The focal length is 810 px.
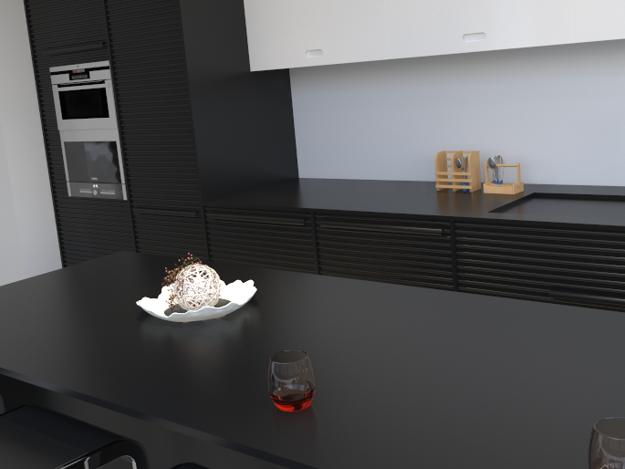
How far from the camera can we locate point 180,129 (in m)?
4.33

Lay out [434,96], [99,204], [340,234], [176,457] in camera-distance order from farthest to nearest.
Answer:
[99,204] → [434,96] → [340,234] → [176,457]

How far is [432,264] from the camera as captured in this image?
3.51m

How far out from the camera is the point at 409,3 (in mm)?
3826

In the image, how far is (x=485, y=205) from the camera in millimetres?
3549

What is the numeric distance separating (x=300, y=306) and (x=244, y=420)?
2.44 ft

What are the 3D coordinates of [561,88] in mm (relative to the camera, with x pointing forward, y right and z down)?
(3812, 1174, -687)

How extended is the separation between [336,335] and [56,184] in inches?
142

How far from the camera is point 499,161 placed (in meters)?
3.89

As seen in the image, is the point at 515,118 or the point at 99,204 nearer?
the point at 515,118

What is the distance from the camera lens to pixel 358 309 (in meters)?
2.24

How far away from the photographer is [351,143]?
465 cm

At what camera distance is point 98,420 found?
2.40 meters

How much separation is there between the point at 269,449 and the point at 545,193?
2.59 meters

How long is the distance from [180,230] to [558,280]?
2.18 metres

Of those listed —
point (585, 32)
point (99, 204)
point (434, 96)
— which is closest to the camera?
point (585, 32)

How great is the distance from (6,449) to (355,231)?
216 cm

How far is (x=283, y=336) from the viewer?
2.08m

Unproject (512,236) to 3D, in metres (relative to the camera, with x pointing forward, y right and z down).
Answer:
(3.24, 0.80, 0.01)

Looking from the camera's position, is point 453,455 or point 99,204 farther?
point 99,204

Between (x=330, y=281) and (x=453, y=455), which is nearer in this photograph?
(x=453, y=455)

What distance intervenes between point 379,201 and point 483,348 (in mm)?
2057

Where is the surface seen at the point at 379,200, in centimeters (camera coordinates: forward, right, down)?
(392, 32, -17)
